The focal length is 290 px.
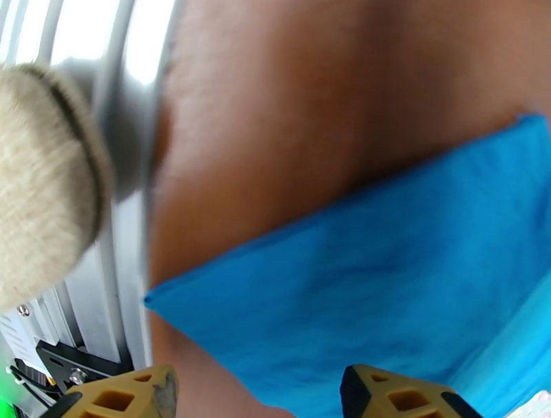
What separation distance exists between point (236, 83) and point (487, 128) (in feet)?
0.258

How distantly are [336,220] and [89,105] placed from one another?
0.263 ft

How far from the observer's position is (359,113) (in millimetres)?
68

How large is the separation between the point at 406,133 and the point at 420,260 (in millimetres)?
44

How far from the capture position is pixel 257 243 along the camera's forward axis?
88mm

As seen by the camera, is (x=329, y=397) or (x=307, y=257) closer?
(x=307, y=257)

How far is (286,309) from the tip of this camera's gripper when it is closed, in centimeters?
2.3

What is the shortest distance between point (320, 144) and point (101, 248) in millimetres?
80

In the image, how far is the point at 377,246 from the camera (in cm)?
8.7

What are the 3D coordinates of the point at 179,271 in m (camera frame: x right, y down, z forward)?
(-0.030, 0.014, 0.094)

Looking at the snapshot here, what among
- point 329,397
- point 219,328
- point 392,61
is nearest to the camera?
point 392,61

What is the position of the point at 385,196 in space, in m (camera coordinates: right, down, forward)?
(0.034, -0.009, 0.079)

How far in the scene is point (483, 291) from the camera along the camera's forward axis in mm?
97

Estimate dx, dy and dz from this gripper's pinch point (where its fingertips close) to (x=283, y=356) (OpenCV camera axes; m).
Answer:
(0.004, 0.004, 0.023)

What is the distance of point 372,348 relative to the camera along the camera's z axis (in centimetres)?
11.1

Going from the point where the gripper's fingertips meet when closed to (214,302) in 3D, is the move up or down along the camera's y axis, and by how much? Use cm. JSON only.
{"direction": "up", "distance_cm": 2.3}

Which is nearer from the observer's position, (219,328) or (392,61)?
(392,61)

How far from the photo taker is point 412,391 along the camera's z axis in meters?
0.068

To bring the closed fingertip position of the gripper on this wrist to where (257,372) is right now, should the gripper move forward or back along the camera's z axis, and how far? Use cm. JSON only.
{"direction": "forward", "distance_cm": 2.8}

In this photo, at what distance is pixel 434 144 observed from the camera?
72 millimetres

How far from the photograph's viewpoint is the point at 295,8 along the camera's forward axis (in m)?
0.054

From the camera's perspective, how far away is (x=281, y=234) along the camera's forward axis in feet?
0.282

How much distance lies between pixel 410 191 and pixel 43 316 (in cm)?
16.9

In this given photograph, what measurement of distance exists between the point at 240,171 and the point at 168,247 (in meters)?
0.035

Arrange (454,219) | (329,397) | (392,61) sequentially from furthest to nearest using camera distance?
(329,397) > (454,219) > (392,61)

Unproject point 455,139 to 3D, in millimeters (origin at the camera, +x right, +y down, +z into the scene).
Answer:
(57, -27, 70)

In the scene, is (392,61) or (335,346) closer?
(392,61)
